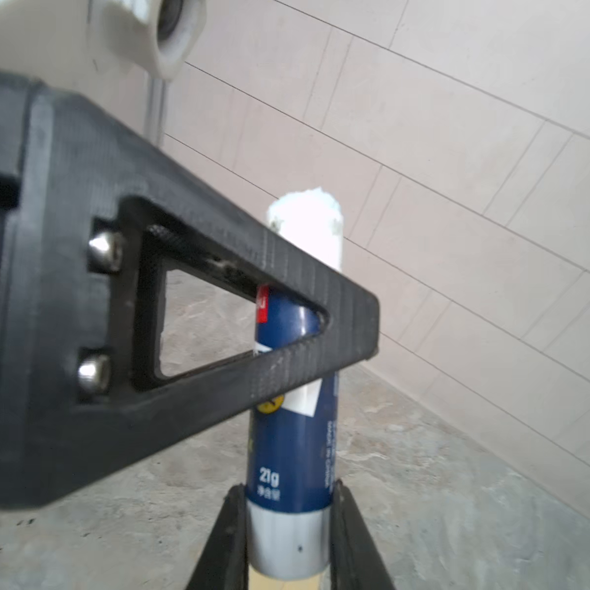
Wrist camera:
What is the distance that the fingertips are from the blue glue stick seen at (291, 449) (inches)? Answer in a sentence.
The Euclidean distance from the gripper fingertips to the blue glue stick seen at (291, 449) is 0.9 in.
